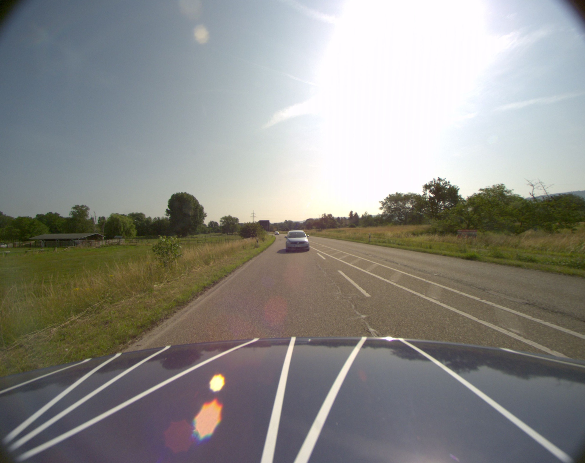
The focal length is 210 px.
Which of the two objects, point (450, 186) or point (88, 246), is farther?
point (88, 246)

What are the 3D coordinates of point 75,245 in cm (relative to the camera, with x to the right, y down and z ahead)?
(-5863, 375, 5676)

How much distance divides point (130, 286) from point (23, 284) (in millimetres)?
18475

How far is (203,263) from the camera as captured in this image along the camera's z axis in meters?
11.0

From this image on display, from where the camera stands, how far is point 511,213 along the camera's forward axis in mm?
19405

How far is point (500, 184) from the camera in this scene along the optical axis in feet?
130

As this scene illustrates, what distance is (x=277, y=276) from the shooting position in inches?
306

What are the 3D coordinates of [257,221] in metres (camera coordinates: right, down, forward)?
(-6.31, -1.65, 37.27)

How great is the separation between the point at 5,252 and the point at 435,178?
3406 inches

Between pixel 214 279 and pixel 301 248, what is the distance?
9620 millimetres

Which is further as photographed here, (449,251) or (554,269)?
(449,251)

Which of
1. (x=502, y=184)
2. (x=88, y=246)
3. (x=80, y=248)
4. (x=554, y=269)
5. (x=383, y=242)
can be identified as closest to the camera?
(x=554, y=269)

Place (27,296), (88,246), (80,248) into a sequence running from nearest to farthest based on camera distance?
(27,296) → (80,248) → (88,246)

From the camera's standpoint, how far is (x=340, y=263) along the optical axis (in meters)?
9.99

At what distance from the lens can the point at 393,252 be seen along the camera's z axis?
13136 millimetres

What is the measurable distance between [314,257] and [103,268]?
71.0 ft

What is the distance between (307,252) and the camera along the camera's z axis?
1553 centimetres

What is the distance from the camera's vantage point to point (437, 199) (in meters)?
35.7

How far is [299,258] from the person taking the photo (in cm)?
1243

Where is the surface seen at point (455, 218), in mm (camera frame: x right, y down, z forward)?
(16554, -1330, 21100)

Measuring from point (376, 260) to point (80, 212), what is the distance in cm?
10168

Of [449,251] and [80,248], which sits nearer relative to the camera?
[449,251]

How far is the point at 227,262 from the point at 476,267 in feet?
38.4
